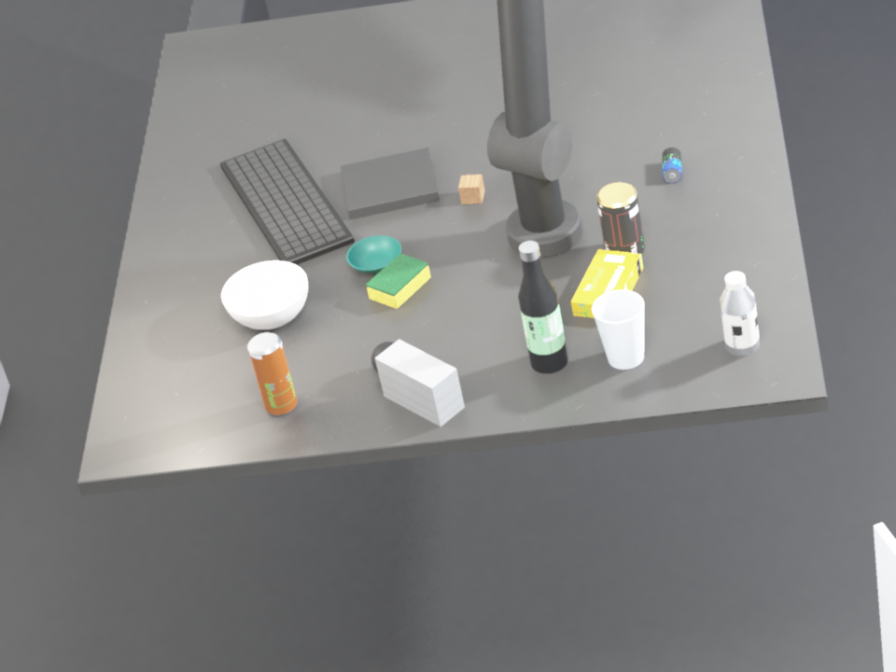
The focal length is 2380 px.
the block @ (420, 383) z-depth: 3.7 m
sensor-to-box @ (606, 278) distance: 3.9 m
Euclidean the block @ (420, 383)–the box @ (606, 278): 0.4 m
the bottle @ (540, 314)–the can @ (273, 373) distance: 0.4 m
